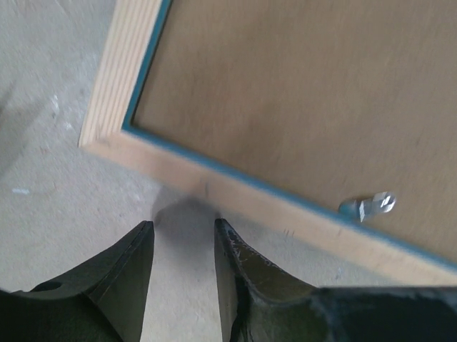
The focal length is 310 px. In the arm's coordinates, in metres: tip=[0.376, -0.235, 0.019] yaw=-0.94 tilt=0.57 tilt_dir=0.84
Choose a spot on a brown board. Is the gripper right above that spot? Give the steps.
Brown board: pixel (333, 94)
Spot straight below the gripper: (185, 221)
Offset right in the picture ≈ 0.063 m
Offset up in the picture ≈ 0.062 m
Picture right, in the arm's axes = (cos(yaw), sin(yaw)) = (cos(-0.94), sin(-0.94)) = (0.590, -0.808)
Picture up, in the arm's axes = (-sin(yaw), cos(yaw)) = (0.808, 0.590)
Move = offset right × picture right + offset up × picture up = 0.063 × (0.590, -0.808) + 0.062 × (0.808, 0.590) = (0.087, -0.014) m
Target = tip + move = (0.376, -0.235) + (0.087, -0.014) = (0.463, -0.249) m
Length of the move = √(0.087² + (-0.014)²) = 0.088 m
Lined up (within 0.02 m)? 0.088 ≥ 0.02, so no
